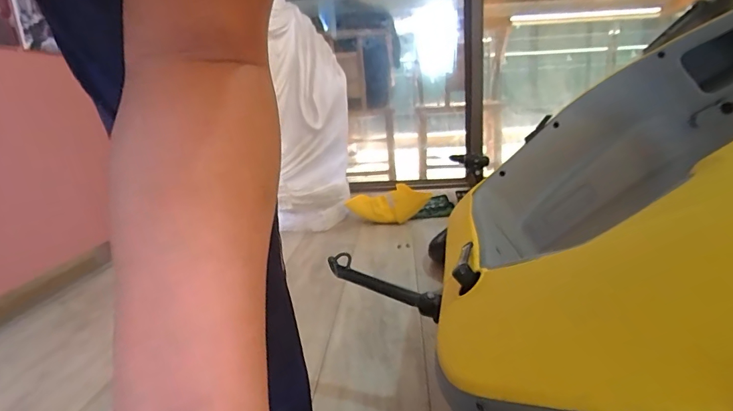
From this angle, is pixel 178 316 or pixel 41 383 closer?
pixel 178 316

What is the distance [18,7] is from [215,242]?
1316 mm

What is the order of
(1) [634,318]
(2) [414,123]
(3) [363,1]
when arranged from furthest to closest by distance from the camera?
(2) [414,123] → (3) [363,1] → (1) [634,318]

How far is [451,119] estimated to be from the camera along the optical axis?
7.387 feet

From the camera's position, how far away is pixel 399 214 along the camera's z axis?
1672 mm

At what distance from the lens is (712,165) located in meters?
0.391

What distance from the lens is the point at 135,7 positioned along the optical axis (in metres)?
0.245

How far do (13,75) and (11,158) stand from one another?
211 millimetres

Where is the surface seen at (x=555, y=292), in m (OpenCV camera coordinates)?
(0.360, 0.165, 0.784)

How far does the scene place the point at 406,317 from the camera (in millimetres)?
956

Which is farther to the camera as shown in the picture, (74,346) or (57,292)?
(57,292)

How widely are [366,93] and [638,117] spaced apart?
64.27 inches

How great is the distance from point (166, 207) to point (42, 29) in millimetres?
1318

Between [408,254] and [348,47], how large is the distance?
4.108ft

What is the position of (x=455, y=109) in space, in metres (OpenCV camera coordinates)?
(0.475, -0.508, 2.221)

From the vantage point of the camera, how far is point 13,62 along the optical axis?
1.114 metres

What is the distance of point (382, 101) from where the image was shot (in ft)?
7.727

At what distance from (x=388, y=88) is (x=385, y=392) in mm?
1850

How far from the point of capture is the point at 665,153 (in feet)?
2.278

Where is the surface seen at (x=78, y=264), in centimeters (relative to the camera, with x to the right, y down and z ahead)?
(-89.5, 18.6, 137.2)

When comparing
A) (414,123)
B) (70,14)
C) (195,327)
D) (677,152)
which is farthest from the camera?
(414,123)

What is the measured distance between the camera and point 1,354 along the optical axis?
3.545 ft
